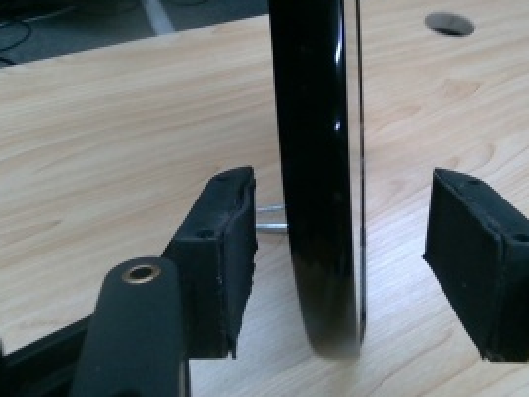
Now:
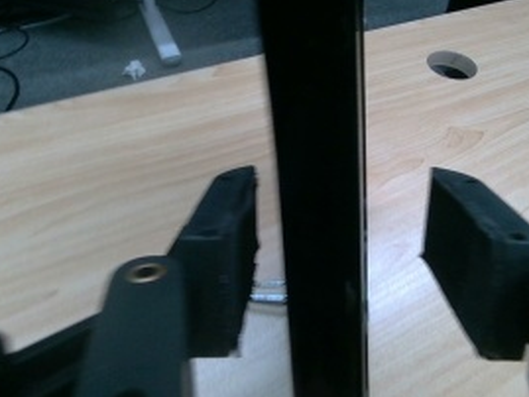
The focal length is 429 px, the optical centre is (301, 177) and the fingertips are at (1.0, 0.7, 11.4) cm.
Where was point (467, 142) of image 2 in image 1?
[464, 92]
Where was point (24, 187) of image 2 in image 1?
[27, 131]
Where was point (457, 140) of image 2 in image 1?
[454, 90]
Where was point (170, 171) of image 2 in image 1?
[170, 117]
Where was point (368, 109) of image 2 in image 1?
[365, 63]
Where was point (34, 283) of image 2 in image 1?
[38, 214]
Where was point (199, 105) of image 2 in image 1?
[199, 59]
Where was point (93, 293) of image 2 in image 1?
[95, 223]
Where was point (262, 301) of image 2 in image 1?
[264, 230]
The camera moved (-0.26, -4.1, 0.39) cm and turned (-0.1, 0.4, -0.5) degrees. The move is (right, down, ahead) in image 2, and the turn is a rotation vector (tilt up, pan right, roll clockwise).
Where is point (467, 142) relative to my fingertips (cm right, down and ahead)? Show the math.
In image 1: (464, 92)
Lens distortion: small
Corrected for the turn = (464, 92) rotated by (0.1, -0.4, 0.5) degrees = (461, 93)
Disparity in y = 93 - 142 = -49 px
Pixels from centre = 93 - 177 = -84 px
Depth = (focal length · move down - pixels from centre · move ahead) / disparity = (429 · (-4.1) - (-84) · 0.39) / (-49) = (-1758.9 - (-32.76)) / (-49) = -1726.14 / (-49) = 35.2 cm
Right of the camera = (x - centre x) · depth / focal length = (467 - 301) · 35.2 / 429 = 13.6 cm
Down from the camera = (y - centre y) · depth / focal length = (142 - 177) · 35.2 / 429 = -2.9 cm
Offset = (right, down, depth) - fingertips = (13.6, -2.9, 35.2) - (1.0, 0.7, 11.4) = (12.6, -3.6, 23.8) cm
Between the fingers? no
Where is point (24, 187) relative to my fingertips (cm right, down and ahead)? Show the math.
In image 1: (27, 131)
Lens distortion: small
Corrected for the turn = (27, 131) rotated by (0.1, -0.4, 0.5) degrees = (23, 128)
Disparity in y = 128 - 187 = -59 px
Pixels from centre = 128 - 177 = -49 px
Depth = (focal length · move down - pixels from centre · move ahead) / disparity = (429 · (-4.1) - (-49) · 0.39) / (-59) = (-1758.9 - (-19.11)) / (-59) = -1739.79 / (-59) = 29.5 cm
Right of the camera ≈ -19.3 cm
Down from the camera ≈ 0.7 cm
Offset = (right, down, depth) - fingertips = (-19.3, 0.7, 29.5) - (1.0, 0.7, 11.4) = (-20.3, 0.0, 18.1) cm
Between the fingers? no
